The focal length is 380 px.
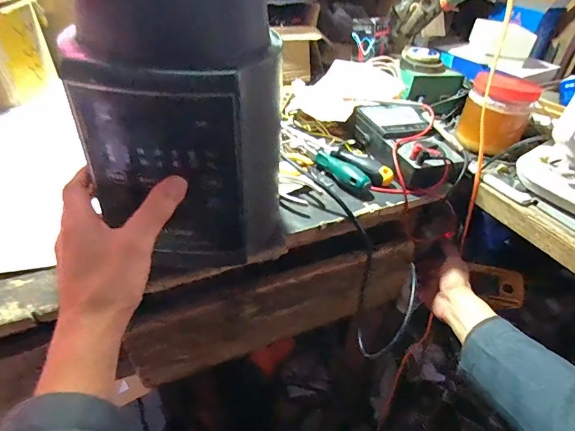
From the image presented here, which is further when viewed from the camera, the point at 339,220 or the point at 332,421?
the point at 332,421

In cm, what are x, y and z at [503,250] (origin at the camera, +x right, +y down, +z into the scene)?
(45.7, 7.4, 78.0)

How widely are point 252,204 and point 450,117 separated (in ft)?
1.591

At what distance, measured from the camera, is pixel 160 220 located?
30.0 centimetres

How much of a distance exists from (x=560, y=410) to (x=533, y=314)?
1.592 feet

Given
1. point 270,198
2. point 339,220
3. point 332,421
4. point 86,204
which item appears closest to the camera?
point 86,204

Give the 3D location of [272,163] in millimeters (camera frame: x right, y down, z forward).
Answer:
(-16, -54, 387)

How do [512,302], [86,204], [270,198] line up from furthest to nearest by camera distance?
[512,302] > [270,198] > [86,204]

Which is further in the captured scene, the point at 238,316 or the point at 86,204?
the point at 238,316

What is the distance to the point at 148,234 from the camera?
11.58 inches

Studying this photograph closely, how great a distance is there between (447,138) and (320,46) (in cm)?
32.0

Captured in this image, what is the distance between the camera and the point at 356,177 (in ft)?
1.616

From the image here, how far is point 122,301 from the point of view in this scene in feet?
0.917

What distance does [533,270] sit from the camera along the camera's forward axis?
2.469 feet

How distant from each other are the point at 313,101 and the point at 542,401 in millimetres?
510

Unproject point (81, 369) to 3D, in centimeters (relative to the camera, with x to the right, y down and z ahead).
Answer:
(-13.2, 9.9, 24.6)

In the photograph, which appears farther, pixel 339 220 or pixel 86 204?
pixel 339 220

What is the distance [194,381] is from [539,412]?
0.651m

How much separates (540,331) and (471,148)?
46.4 centimetres

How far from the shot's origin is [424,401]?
3.053 ft

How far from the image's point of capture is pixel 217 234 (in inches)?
13.87

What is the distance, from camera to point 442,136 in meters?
0.551

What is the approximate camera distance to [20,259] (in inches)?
15.05
